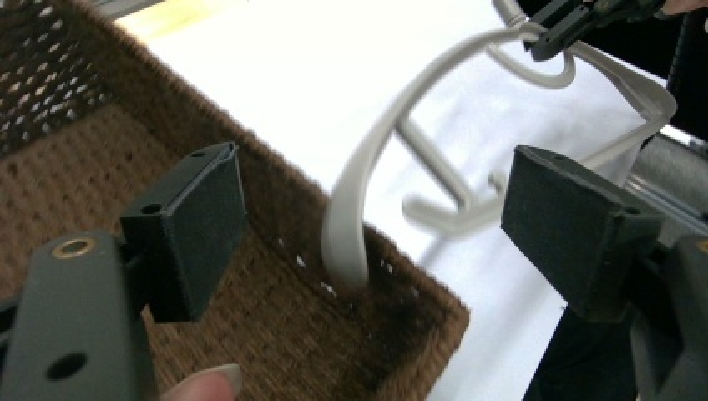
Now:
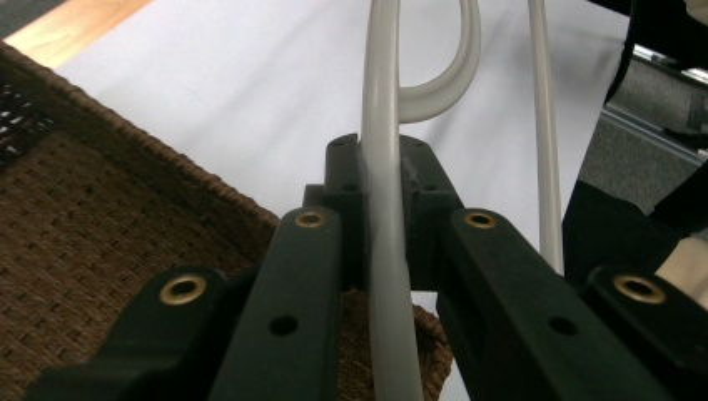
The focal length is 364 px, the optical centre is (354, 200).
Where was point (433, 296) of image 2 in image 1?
hidden
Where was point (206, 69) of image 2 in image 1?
[256, 73]
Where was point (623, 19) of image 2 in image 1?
[661, 83]
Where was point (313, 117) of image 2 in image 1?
[347, 126]
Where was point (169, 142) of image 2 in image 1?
hidden
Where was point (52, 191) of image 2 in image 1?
[96, 153]
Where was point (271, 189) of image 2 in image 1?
hidden
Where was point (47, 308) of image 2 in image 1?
hidden
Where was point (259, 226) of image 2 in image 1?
[284, 186]
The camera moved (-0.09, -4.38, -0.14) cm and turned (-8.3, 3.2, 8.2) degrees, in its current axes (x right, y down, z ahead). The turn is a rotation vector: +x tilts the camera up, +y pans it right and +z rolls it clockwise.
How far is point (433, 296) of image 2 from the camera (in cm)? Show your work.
Match in image 1: hidden, so can't triangulate
Depth ~ 29.5 cm
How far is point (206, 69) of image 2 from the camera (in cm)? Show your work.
Match in image 1: (256, 73)
Lens distortion: small
Without the rotation = (256, 73) rotated by (8.3, -3.2, -8.2) degrees = (204, 26)
Shift in y = 26 - 69 = -43 px
Pixels from centre = 26 - 200 = -174 px
Depth = (focal length * move down - pixels from centre * move ahead) / shift = (364 * (-4.38) - (-174) * (-0.14)) / (-43) = (-1594.32 - 24.36) / (-43) = -1618.68 / (-43) = 37.6 cm
